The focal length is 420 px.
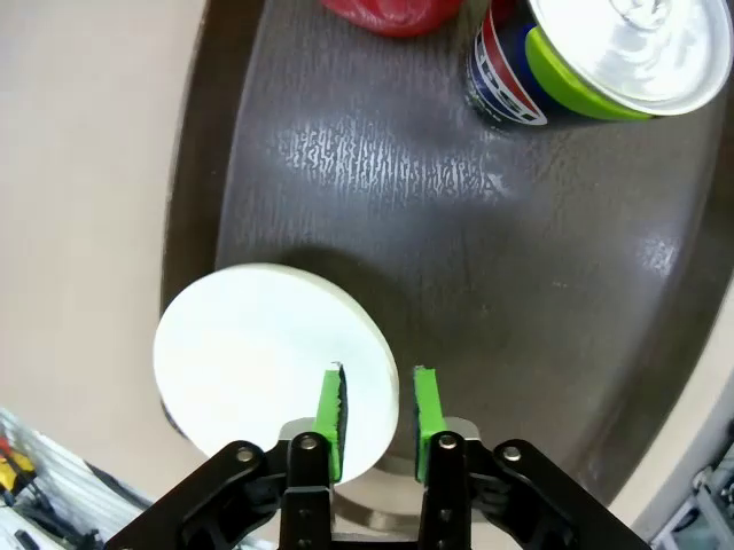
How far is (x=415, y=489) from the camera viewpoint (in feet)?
0.798

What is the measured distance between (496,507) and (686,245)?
18.4 centimetres

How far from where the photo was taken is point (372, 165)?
19.2 cm

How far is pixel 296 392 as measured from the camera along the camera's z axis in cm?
16.4

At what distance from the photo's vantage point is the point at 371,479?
245 mm

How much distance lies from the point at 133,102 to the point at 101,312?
13.8cm

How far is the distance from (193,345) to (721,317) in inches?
11.69

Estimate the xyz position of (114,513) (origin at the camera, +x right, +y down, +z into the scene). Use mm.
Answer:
(-445, 405, 553)

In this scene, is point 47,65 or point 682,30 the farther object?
point 47,65

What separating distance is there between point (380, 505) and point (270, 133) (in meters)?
0.221

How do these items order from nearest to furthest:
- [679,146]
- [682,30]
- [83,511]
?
1. [682,30]
2. [679,146]
3. [83,511]

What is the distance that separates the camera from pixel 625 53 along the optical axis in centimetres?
6.3

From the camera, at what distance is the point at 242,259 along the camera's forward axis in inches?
8.44

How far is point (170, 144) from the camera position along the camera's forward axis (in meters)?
0.201

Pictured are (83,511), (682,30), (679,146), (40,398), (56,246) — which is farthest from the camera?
(83,511)

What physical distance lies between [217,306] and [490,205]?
0.431ft

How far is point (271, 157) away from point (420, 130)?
0.074m

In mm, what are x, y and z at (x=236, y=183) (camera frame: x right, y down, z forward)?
(-67, -51, 202)

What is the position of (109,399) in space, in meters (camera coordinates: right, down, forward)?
(-0.193, 0.087, 0.261)

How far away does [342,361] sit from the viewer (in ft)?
0.523

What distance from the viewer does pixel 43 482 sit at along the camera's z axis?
57.2 cm

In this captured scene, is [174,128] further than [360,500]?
No
